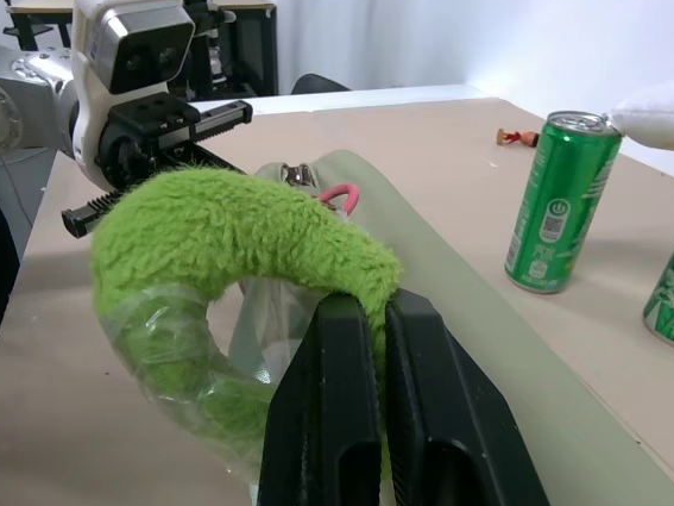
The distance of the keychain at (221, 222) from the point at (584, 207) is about 34.9 cm.
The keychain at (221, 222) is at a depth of 8.9 cm.
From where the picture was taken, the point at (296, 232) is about 9.0 cm away.
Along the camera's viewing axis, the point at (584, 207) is 36.4 cm out.
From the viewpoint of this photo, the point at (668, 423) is 29.1 cm away.
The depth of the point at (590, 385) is 31.5 cm.
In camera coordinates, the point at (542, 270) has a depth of 39.1 cm.
